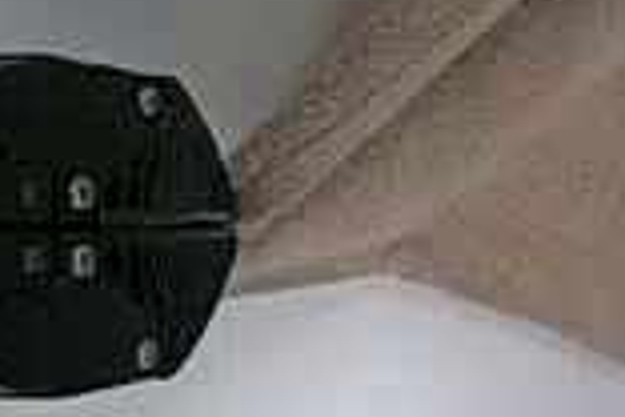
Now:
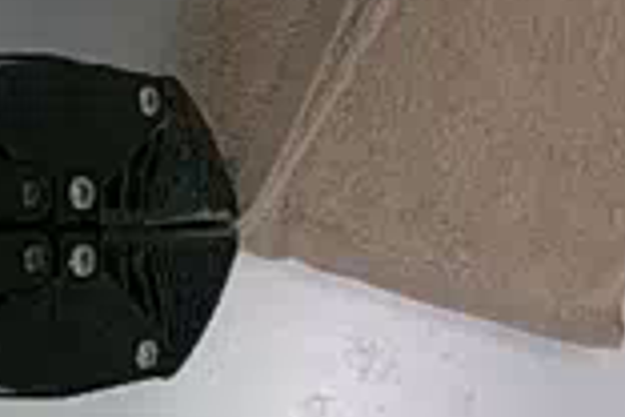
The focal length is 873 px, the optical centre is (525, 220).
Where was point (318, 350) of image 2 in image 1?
out of view
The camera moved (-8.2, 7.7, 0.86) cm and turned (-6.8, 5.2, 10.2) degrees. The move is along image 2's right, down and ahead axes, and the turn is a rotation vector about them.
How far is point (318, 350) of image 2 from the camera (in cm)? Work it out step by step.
In image 1: out of view, so can't triangulate
Depth by eye: about 30.9 cm
